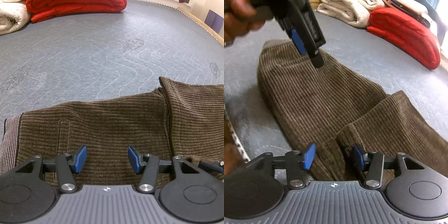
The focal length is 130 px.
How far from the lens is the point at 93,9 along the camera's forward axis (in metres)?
0.615

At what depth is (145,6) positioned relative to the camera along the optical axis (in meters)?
0.881

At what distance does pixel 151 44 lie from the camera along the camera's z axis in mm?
486

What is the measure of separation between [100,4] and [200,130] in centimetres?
80.4

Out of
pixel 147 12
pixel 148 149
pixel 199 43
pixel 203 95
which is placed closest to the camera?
pixel 148 149

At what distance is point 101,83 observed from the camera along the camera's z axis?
341mm

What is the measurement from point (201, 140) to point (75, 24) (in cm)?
67.6

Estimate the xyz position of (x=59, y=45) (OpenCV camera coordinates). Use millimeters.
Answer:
(-192, -249, 420)

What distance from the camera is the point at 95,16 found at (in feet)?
1.988

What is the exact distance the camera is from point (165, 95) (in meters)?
0.254

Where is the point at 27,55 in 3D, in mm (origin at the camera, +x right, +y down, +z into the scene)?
(-305, -211, 383)

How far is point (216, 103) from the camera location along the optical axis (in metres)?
0.269

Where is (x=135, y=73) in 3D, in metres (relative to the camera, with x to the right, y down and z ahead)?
(0.070, -0.114, 0.377)

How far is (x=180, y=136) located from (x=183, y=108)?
5.6cm

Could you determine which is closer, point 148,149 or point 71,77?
point 148,149

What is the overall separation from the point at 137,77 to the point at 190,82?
0.203 m

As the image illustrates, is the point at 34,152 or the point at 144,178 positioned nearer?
the point at 144,178

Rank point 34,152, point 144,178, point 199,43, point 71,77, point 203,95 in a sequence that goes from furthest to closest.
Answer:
point 199,43
point 71,77
point 203,95
point 34,152
point 144,178

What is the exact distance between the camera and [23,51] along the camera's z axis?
0.396 meters

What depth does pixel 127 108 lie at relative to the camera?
236mm

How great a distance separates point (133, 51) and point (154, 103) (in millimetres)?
281

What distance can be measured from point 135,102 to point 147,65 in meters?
0.227

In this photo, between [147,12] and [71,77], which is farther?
[147,12]
